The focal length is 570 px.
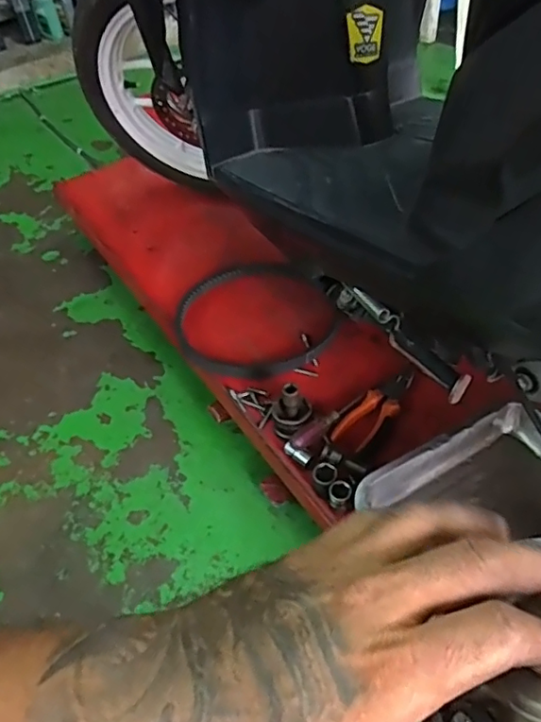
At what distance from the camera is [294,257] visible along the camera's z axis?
0.686 metres

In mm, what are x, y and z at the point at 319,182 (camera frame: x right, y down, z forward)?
(56, -203, 654)

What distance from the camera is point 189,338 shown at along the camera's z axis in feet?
3.080

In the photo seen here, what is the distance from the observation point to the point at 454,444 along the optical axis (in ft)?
2.211

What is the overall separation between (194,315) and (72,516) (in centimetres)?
36.9

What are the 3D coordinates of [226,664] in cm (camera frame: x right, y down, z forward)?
(-1.5, 10.4, 19.7)

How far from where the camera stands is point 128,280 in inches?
45.46

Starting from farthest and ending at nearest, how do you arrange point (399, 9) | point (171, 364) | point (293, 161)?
1. point (171, 364)
2. point (399, 9)
3. point (293, 161)

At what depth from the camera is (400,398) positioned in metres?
0.798

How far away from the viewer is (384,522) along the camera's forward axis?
23.4cm

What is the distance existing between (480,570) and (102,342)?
3.369 ft

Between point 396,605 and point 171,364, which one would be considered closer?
point 396,605

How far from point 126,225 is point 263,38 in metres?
0.560

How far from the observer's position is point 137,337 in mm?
1145

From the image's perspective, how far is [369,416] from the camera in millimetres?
765

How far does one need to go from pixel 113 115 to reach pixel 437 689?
1124 mm

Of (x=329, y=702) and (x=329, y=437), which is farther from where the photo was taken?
(x=329, y=437)

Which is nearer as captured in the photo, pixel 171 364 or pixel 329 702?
pixel 329 702

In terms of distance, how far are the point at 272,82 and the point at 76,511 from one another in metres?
0.670

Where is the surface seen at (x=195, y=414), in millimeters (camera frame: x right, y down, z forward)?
(-129, 92, 990)

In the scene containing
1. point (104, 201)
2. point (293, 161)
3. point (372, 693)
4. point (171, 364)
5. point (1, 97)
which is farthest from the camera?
point (1, 97)

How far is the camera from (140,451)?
956mm

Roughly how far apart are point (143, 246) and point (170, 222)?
0.071 m
